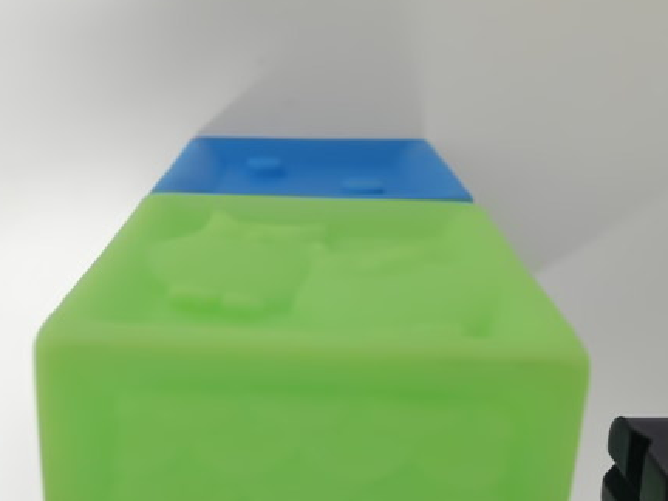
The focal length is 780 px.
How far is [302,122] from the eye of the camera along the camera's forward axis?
17.0cm

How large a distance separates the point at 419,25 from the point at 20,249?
10.2cm

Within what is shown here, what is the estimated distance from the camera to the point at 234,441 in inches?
3.09

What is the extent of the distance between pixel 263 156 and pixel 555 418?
0.296ft

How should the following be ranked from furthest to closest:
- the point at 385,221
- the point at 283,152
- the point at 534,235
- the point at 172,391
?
the point at 534,235
the point at 283,152
the point at 385,221
the point at 172,391

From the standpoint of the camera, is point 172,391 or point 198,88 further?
point 198,88

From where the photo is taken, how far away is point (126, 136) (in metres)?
0.17

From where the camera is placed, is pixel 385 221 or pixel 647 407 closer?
pixel 385 221

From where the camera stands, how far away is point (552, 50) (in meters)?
0.17

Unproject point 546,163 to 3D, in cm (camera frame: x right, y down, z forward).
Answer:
(4.7, -1.9, 17.5)

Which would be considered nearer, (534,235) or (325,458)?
(325,458)

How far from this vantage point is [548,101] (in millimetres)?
170

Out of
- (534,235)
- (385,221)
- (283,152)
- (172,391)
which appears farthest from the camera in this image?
(534,235)

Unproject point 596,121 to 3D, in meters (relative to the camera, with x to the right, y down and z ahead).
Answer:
(0.057, -0.028, 0.172)

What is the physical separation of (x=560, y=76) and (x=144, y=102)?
3.52 inches

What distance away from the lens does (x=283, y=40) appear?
16.4 cm

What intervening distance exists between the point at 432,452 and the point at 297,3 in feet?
0.36

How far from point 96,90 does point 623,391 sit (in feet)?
0.47

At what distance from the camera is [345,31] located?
0.538 feet

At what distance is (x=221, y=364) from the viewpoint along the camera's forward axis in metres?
0.08

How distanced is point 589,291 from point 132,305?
130 mm

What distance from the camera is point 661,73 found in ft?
0.55

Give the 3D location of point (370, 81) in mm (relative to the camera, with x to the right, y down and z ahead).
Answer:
(8, -36, 167)
